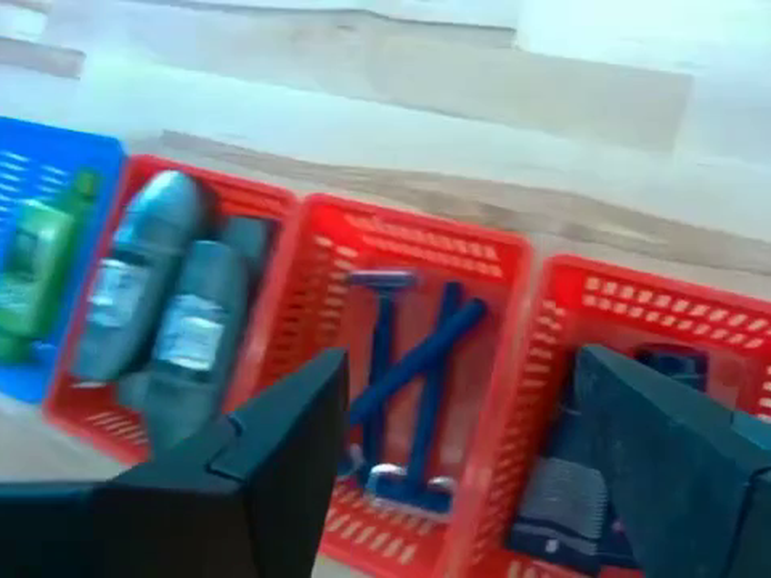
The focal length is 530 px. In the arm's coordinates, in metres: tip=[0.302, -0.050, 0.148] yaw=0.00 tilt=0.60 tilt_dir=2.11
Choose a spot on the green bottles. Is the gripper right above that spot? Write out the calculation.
Green bottles: pixel (32, 256)
Going straight down, the gripper lands at: (546, 370)
Offset right in the image ≈ -0.291 m
Offset up in the image ≈ 0.065 m
Image right, in the arm's axes = (cos(yaw), sin(yaw)) = (cos(0.00), sin(0.00)) = (1.000, 0.000)
Image up, in the arm's axes = (-sin(yaw), cos(yaw)) = (0.000, 1.000)
Move = offset right × image right + offset up × image up = -0.291 × (1.000, 0.000) + 0.065 × (0.000, 1.000) = (-0.291, 0.065) m
New position = tip + move = (0.302, -0.050) + (-0.291, 0.065) = (0.011, 0.015) m
Distance to move = √((-0.291)² + 0.065²) = 0.298 m
Lined up (within 0.02 m)? 0.298 ≥ 0.02, so no
